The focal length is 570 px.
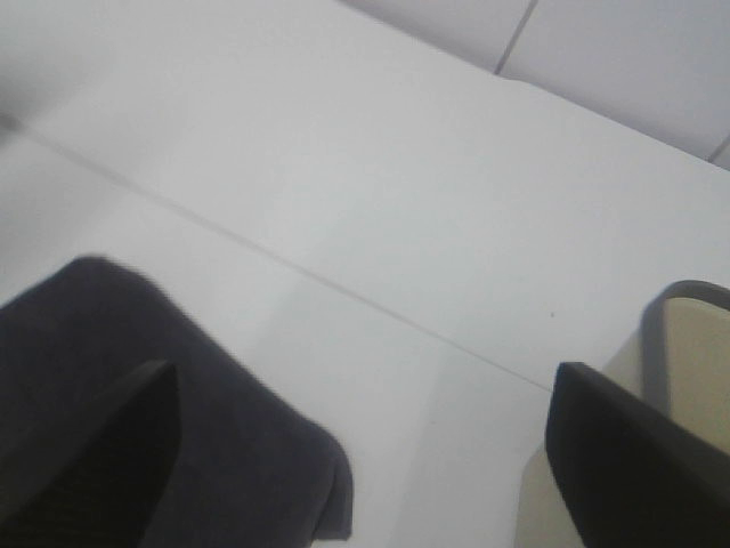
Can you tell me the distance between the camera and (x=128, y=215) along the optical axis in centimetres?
45.9

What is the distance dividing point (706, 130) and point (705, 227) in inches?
5.11

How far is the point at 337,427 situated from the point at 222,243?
173 millimetres

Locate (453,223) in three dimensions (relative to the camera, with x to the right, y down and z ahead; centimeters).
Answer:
(8.1, -2.9, 52.7)

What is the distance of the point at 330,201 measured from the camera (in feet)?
1.673

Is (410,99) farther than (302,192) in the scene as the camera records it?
Yes

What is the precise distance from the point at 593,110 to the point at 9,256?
2.025 ft

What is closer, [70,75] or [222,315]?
[222,315]

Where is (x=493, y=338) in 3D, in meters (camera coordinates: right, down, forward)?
(0.103, 0.068, 0.459)

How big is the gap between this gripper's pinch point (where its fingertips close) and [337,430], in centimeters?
28.3

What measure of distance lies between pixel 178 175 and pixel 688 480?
0.474 m

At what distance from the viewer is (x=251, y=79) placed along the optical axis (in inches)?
23.24

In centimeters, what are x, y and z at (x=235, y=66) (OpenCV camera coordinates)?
(-13.5, -19.5, 59.6)

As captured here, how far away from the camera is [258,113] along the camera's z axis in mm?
560

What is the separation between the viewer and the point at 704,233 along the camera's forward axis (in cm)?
59.1

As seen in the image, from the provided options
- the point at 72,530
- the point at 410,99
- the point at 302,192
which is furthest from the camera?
the point at 410,99

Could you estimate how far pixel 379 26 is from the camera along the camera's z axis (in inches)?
27.82

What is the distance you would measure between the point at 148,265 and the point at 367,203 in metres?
0.194

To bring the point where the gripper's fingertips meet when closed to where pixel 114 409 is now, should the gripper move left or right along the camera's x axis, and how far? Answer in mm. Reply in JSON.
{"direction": "left", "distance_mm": 41}

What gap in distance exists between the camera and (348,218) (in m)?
0.503

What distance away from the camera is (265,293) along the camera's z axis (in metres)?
0.439

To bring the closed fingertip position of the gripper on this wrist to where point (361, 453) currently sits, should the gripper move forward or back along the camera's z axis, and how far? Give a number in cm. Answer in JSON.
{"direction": "forward", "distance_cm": 26.1}

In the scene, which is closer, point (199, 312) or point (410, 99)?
point (199, 312)

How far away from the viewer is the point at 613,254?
546 millimetres

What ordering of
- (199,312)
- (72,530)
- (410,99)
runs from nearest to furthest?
(72,530) → (199,312) → (410,99)

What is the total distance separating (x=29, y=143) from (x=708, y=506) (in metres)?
0.538

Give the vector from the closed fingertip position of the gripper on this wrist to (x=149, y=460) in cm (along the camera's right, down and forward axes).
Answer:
(-3.9, 0.6, -1.6)
